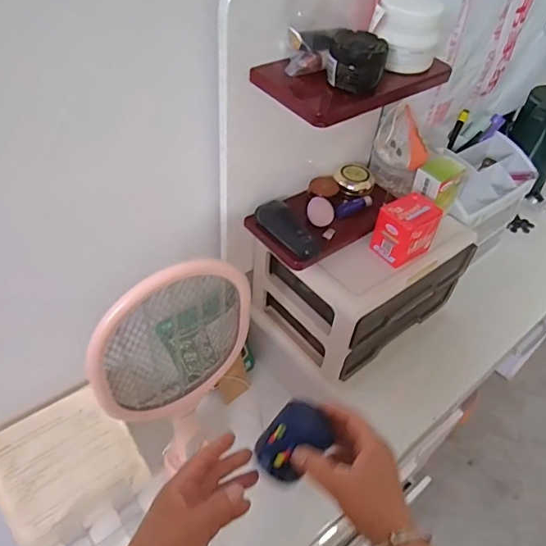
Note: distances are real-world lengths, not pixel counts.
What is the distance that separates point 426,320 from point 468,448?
2.760 feet

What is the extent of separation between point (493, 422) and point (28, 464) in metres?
1.394

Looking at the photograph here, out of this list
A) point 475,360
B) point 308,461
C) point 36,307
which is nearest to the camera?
point 308,461

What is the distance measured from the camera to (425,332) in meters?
0.886

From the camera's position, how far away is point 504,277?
3.415 feet

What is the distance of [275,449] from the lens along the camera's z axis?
1.423 ft

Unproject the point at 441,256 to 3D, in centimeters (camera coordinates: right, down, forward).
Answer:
(28.3, -2.8, 77.8)

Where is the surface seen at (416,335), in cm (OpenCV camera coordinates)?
(27.3, 12.0, 88.0)

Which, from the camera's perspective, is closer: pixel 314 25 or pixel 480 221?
pixel 314 25

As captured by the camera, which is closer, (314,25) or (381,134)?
(314,25)

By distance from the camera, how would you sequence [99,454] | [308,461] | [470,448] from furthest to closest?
[470,448]
[99,454]
[308,461]

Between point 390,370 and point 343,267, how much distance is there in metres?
0.242

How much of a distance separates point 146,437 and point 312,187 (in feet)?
1.786

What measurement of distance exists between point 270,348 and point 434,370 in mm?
353

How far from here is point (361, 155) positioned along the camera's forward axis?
0.874m

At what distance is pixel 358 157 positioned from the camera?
87.2 cm

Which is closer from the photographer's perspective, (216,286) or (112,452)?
(112,452)

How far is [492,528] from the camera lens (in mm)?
1332

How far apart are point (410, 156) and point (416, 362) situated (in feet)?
1.210

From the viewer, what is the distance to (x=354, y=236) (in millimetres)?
746

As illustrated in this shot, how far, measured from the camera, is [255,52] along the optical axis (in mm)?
569

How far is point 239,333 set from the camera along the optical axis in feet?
2.177

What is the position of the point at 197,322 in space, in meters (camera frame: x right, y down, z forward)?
(-0.140, 0.093, 0.882)
